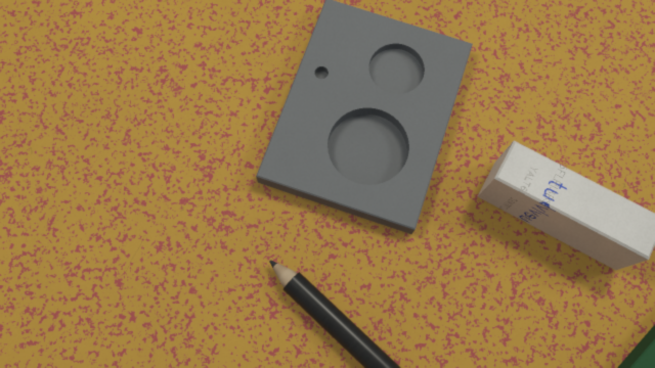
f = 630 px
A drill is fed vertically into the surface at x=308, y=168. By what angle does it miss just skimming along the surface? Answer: 90 deg.
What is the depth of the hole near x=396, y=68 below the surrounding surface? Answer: 0.5 centimeters.
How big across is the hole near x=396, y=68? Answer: 2.3 centimeters.
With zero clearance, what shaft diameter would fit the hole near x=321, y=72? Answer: 0.6 centimeters.
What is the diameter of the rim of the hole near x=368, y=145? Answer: 3.2 centimeters.
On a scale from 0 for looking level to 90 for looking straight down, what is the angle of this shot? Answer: 74 deg.
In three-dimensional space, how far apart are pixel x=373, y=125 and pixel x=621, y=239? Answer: 10.3 centimeters.
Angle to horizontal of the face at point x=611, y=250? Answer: 90 deg.
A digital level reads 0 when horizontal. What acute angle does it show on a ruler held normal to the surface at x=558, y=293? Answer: 90 deg.
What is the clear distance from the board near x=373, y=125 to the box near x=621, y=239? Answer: 2.0 centimeters.
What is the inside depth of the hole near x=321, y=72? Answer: 0.4 centimeters.
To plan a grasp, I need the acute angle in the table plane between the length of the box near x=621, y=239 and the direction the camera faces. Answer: 64 deg.
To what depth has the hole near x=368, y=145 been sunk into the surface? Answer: 0.7 centimeters.
